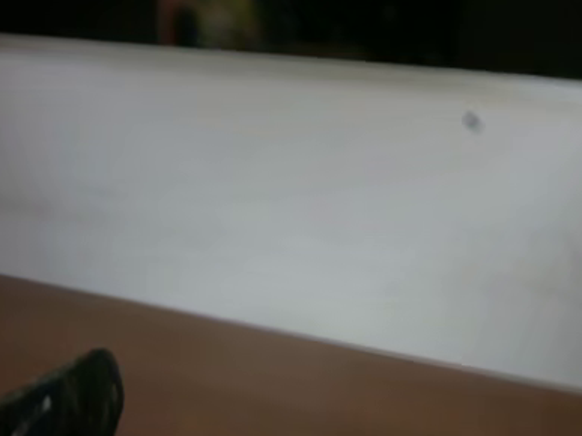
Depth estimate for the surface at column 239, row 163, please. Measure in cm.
69.7 cm
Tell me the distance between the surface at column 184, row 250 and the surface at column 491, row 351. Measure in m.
0.465 m
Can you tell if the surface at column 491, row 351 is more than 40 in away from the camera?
No
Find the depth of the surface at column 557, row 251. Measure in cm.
57.3 cm
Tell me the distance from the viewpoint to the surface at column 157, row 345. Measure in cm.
69.4 cm
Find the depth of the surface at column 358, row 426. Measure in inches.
21.2 in
